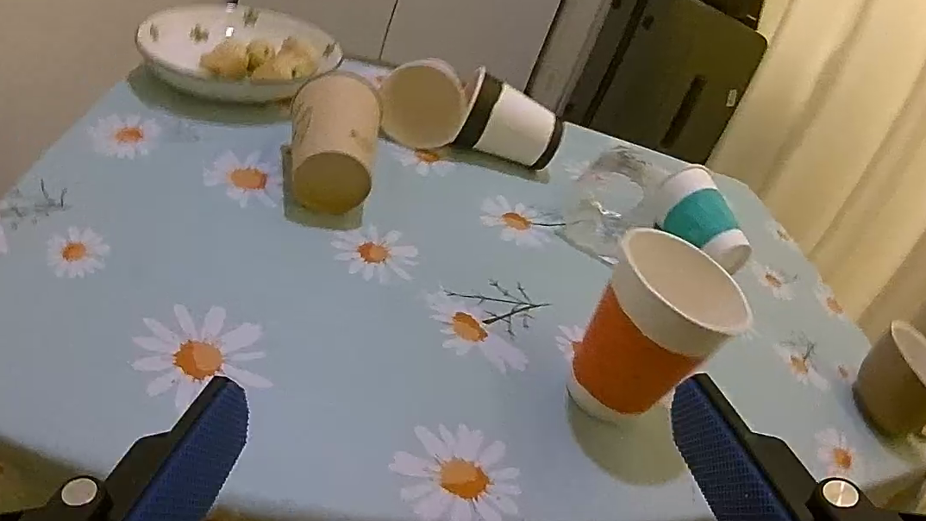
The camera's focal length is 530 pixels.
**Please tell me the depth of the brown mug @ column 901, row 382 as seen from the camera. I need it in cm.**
31.7

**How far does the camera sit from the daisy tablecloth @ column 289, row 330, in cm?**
25.6

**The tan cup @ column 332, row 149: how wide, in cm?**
5.5

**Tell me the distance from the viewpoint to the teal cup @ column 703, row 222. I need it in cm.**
42.6

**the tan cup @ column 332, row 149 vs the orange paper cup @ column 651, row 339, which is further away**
tan cup

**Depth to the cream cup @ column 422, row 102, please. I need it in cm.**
43.6

